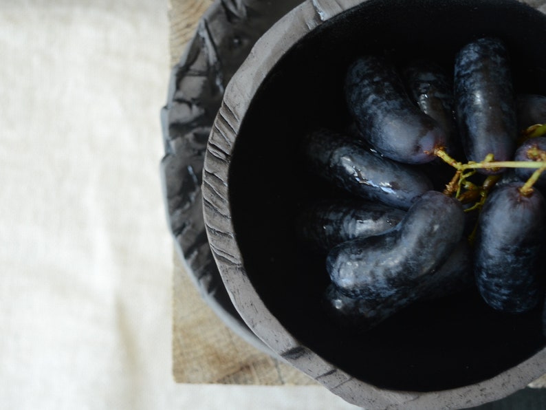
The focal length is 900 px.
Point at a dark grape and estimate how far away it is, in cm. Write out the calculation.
Position in the image: (401, 298)
Endpoints: (333, 318), (470, 267)
Apparent size = √((470 - 333)² + (318 - 267)²) = 146 px
Physical size ≈ 3.9 cm
Distance from the camera = focal length · physical size / apparent size = 900 · 3.9 / 146 = 24.0 cm
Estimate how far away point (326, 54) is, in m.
0.245
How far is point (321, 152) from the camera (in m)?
0.250
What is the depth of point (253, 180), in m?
0.251
